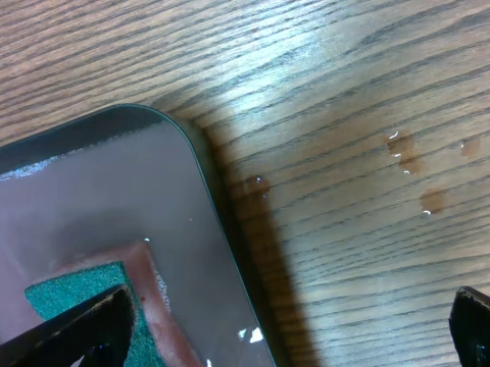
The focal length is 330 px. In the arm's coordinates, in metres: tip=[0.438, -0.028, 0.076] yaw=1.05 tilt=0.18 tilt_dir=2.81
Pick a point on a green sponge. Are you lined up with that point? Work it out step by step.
Green sponge: pixel (61, 292)
Spot straight below the gripper: (296, 210)
Gap right in the picture: about -0.118 m
Gap up in the picture: about -0.039 m
Picture right, in the arm's axes = (cos(yaw), sin(yaw)) = (cos(1.05), sin(1.05)) = (0.498, 0.867)
Picture up, in the arm's axes = (-sin(yaw), cos(yaw)) = (-0.867, 0.498)
Move = gap right * picture right + gap up * picture up = -0.118 * (0.498, 0.867) + (-0.039) * (-0.867, 0.498) = (-0.025, -0.122) m
Goal = tip + move = (0.438, -0.028) + (-0.025, -0.122) = (0.413, -0.150) m
Length of the move = sqrt((-0.025)^2 + (-0.122)^2) = 0.125 m
Lined up (within 0.02 m)? 0.125 >= 0.02, so no
